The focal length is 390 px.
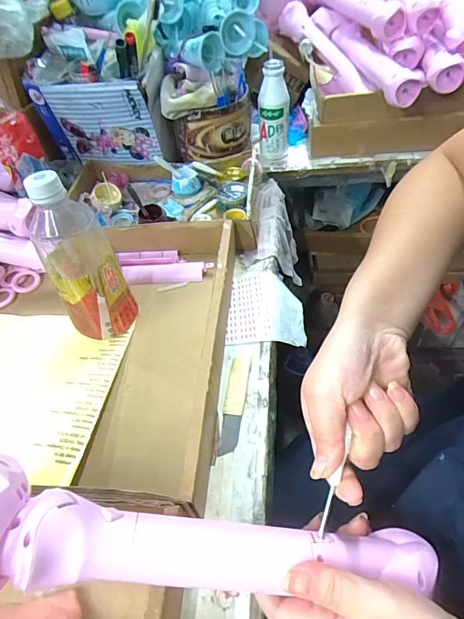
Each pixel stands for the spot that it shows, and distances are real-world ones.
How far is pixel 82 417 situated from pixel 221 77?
1.723ft

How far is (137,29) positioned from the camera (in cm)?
54.7

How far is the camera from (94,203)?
60.9 centimetres

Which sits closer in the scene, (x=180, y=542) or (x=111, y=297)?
(x=180, y=542)

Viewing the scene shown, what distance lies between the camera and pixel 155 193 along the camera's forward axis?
0.65m

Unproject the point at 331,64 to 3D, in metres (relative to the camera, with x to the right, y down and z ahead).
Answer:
(0.168, -0.413, 0.666)

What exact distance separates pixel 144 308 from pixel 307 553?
1.055ft

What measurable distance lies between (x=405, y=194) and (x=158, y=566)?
33.9cm

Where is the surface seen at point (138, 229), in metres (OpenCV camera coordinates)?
(-0.125, -0.107, 0.526)

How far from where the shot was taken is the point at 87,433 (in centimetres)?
36.5

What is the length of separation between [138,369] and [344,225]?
26.67 inches

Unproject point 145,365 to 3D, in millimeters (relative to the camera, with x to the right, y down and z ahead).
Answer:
(-94, 61, 429)

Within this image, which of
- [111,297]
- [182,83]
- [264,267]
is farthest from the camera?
[182,83]

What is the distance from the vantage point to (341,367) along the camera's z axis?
0.26 metres

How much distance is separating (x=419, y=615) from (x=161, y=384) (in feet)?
0.91

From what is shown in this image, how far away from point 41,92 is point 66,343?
0.38 m

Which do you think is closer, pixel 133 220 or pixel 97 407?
pixel 97 407

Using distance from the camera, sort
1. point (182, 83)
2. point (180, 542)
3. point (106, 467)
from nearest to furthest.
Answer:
point (180, 542)
point (106, 467)
point (182, 83)

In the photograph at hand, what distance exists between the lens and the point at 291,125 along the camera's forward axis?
772mm

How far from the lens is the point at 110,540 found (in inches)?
9.16

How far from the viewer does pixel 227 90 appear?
0.57 metres

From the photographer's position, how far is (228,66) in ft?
1.93

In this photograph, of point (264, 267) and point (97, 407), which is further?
point (264, 267)
